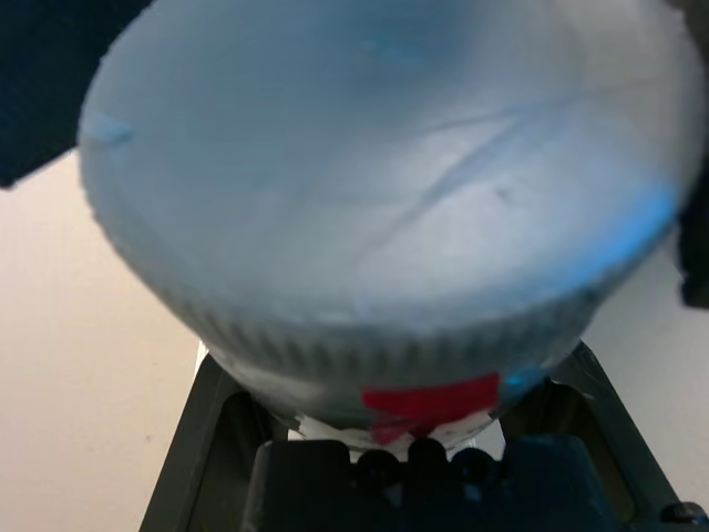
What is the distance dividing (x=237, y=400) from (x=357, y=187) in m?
0.055

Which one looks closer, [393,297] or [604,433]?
[393,297]

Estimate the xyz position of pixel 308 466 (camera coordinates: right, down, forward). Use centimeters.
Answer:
(-0.6, 2.8, 6.1)

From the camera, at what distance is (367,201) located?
0.049 metres

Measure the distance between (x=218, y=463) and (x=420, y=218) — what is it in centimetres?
5.8

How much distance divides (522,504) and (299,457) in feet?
0.099

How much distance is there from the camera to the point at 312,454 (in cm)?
6.3

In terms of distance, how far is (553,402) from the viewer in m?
0.083

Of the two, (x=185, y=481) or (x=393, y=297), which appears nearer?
(x=393, y=297)

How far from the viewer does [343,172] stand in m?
0.050

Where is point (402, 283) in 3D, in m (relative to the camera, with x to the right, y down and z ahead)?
(0.005, 0.002, 0.047)

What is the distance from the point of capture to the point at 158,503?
67mm

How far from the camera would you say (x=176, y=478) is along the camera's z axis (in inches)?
2.75

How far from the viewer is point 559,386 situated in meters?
0.081

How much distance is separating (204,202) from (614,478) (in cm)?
7.3

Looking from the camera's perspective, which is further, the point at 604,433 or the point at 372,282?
the point at 604,433

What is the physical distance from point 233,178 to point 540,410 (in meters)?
0.073

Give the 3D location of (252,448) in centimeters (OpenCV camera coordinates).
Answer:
(-2.1, 3.7, 9.0)

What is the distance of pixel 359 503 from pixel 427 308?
0.094ft

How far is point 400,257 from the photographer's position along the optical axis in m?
0.047

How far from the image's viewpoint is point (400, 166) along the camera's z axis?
1.95 inches
